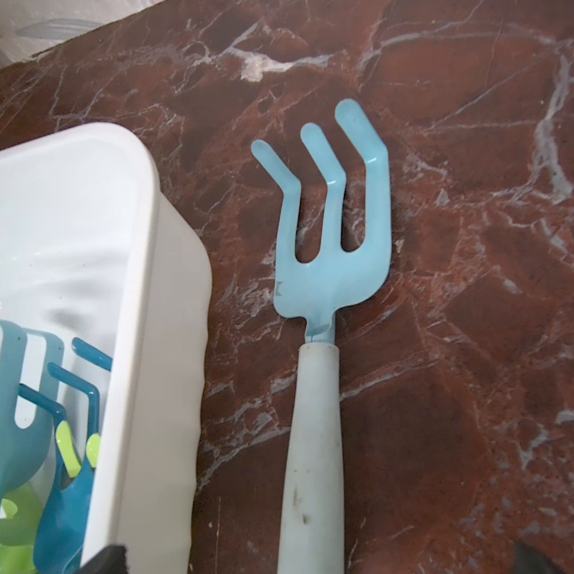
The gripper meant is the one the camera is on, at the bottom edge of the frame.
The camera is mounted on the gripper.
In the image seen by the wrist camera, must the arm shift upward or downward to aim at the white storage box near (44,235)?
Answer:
It has to go up to point at the white storage box.
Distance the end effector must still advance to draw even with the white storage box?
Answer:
Approximately 16.7 centimetres.
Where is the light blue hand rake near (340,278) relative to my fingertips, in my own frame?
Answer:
1.1 centimetres right, 3.2 centimetres up and 11.1 centimetres forward, gripper frame.
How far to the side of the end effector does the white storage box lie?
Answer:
From here, 16.3 centimetres left.
